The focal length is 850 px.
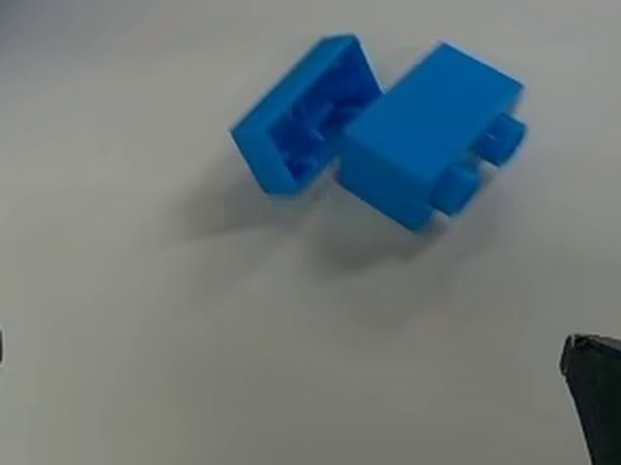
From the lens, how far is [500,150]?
0.508ft

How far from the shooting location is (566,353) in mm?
105

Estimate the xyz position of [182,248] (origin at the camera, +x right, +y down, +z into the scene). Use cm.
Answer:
(-2.4, 0.3, 15.7)

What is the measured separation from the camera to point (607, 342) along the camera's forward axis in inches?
3.87

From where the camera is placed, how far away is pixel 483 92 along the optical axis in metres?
0.156

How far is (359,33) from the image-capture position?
18.6 centimetres

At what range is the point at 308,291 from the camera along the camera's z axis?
15.4 cm

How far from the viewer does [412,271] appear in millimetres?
156

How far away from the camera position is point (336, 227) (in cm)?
16.2

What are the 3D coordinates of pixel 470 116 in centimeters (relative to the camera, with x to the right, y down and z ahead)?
(2.7, -2.0, 15.3)

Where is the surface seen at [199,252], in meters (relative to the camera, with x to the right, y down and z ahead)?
(-0.021, 0.004, 0.157)

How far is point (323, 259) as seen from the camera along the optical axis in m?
0.158
